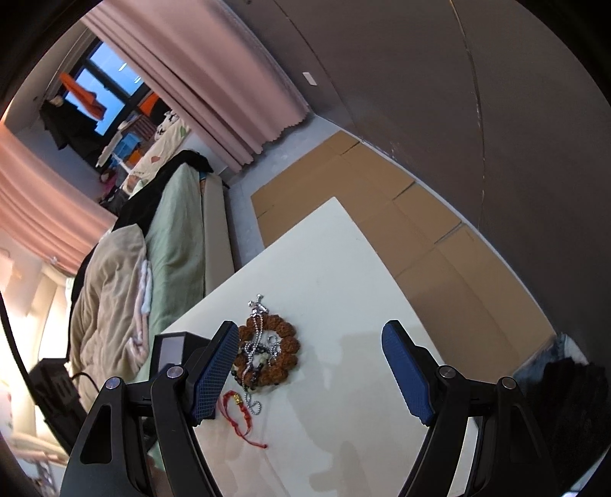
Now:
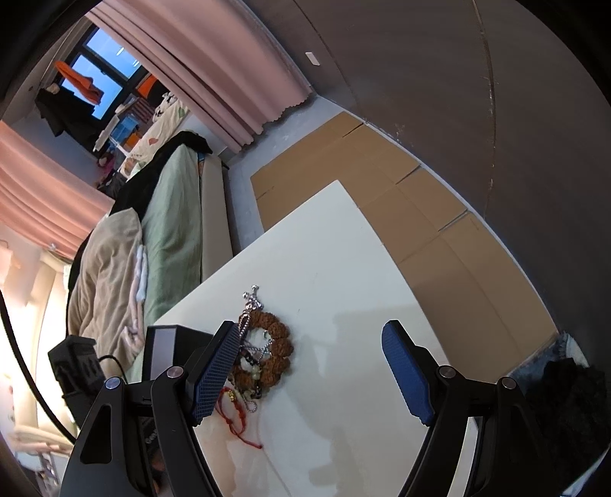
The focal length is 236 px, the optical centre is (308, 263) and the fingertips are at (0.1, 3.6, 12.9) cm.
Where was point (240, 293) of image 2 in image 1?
[245, 302]
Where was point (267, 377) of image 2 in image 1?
[276, 373]
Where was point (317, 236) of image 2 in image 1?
[319, 247]
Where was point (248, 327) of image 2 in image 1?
[254, 329]
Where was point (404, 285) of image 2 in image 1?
[401, 296]
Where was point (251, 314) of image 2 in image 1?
[258, 318]
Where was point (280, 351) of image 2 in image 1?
[288, 347]
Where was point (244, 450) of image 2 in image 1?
[249, 450]
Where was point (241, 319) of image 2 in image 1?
[247, 323]
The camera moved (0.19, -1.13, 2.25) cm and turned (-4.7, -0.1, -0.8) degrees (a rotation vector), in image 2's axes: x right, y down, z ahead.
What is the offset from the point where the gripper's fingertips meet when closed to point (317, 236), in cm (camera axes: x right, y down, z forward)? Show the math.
Match in image 1: (319, 247)
Lens distortion: small
Corrected for the turn = (319, 247) rotated by (4.7, 0.1, 0.8) degrees = (320, 228)
Disparity in y = 228 - 236 = -8 px, too small to triangulate
Depth by eye ≈ 25.9 cm
Right of the camera = (x - centre x) × depth / focal length = (317 - 308) × 25.9 / 236 = 1.0 cm
Down from the camera = (y - centre y) × depth / focal length = (236 - 263) × 25.9 / 236 = -3.0 cm
Offset = (right, down, depth) - fingertips = (1.0, -3.0, 25.9) - (0.1, 3.6, 12.9) = (0.9, -6.6, 13.0) cm
Is that point where the fingertips would close? no
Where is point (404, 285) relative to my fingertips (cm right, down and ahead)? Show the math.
Match in image 1: (401, 296)
Lens distortion: small
Corrected for the turn = (401, 296) rotated by (4.7, 0.1, 0.8) degrees = (400, 278)
Disparity in y = 278 - 285 = -7 px, too small to triangulate
Depth by eye ≈ 18.6 cm
Right of the camera ≈ 8.0 cm
Down from the camera ≈ 1.8 cm
Offset = (right, down, depth) - fingertips = (8.0, 1.8, 18.6) - (0.1, 3.6, 12.9) = (7.9, -1.8, 5.7) cm
Is that point where the fingertips would close? no
